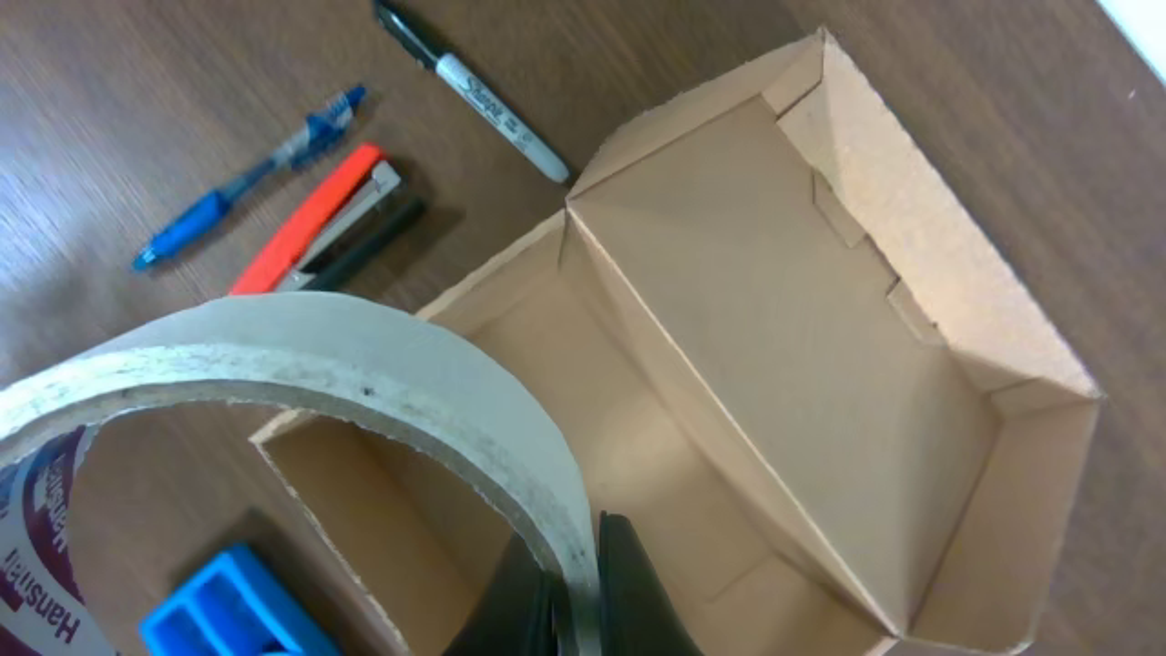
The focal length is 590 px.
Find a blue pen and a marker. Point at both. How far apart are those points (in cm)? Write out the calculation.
Blue pen: at (321, 133), depth ≈ 29.9 cm
Marker: at (439, 61), depth ≈ 30.1 cm
Difference across the image ≈ 7.1 cm
Depth difference = 30.1 - 29.9 = 0.2 cm
Total distance = sqrt(difference across the image^2 + depth difference^2) = sqrt(7.1^2 + 0.2^2) = 7.1 cm
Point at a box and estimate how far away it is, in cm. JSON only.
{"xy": [771, 330], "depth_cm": 22.2}
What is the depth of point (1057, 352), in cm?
24.4
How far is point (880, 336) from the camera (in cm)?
24.3
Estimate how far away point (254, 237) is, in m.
0.300
